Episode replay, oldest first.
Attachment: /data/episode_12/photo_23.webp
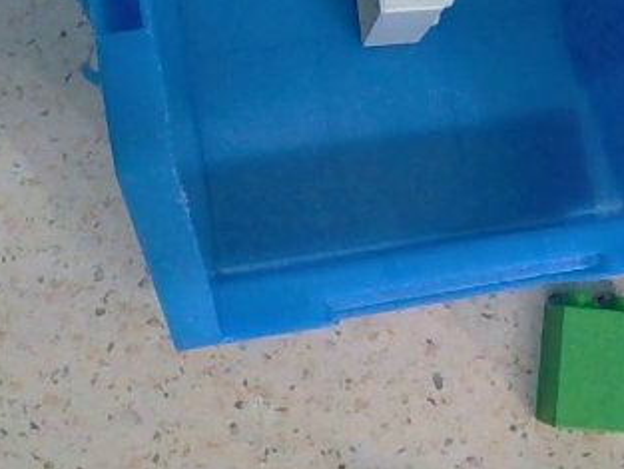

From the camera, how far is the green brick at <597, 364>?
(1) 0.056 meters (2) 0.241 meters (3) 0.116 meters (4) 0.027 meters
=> 2
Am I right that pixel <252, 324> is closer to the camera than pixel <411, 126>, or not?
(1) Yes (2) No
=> 1
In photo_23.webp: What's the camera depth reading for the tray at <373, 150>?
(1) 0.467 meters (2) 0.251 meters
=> 2
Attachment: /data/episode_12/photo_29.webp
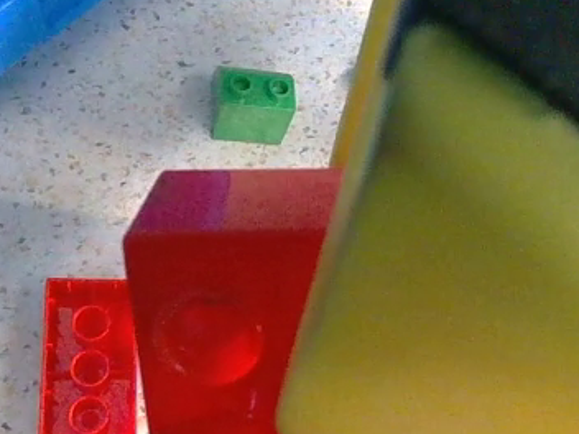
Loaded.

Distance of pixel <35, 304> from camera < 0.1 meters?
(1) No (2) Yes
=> 1
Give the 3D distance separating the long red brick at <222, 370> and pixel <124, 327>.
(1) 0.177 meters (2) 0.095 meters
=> 1
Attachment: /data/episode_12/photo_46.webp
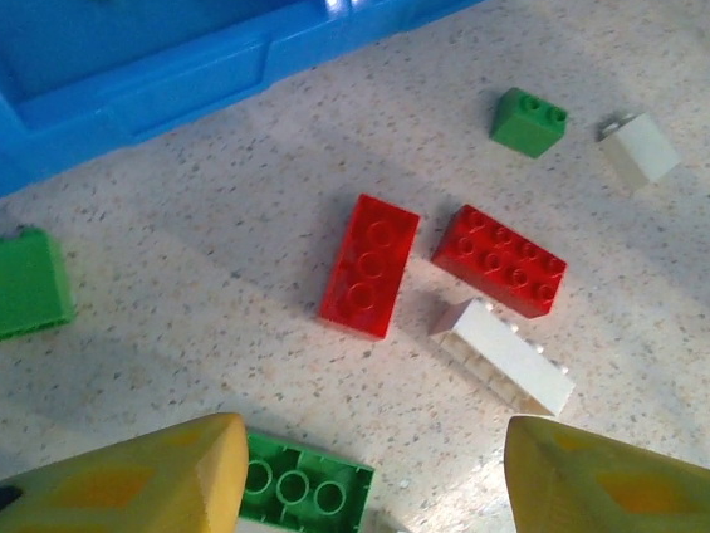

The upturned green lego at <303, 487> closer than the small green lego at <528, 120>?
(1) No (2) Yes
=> 2
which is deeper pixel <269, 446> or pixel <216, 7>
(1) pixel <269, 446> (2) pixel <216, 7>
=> 2
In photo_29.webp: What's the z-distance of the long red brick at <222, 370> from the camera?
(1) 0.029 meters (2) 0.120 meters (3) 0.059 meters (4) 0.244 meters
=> 3
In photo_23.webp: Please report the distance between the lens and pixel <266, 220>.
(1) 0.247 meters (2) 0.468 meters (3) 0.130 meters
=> 1
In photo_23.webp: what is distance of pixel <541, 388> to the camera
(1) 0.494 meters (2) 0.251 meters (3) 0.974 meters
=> 2
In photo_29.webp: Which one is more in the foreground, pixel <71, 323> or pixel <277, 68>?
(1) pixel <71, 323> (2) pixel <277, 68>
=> 1
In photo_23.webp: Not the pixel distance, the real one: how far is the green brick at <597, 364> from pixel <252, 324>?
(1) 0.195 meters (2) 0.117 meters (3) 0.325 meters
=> 2
